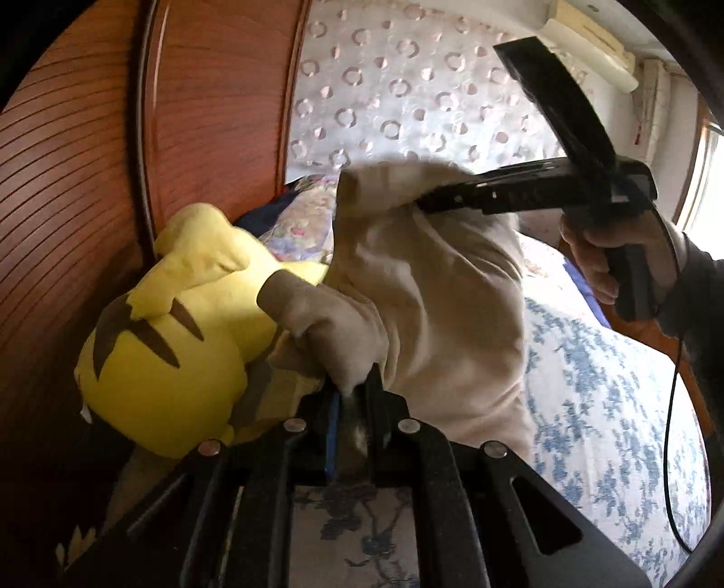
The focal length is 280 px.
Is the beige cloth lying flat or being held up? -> It is being held up by grippers, with its fabric bunched and hanging in folds.
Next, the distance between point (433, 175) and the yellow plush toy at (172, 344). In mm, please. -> About 306 mm.
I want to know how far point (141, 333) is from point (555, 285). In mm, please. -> Around 1248 mm, point to point.
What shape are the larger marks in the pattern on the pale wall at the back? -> Rings, roughly circular
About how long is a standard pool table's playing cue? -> A standard pool cue is about 1.5 metres long.
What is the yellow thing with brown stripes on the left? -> A plush toy
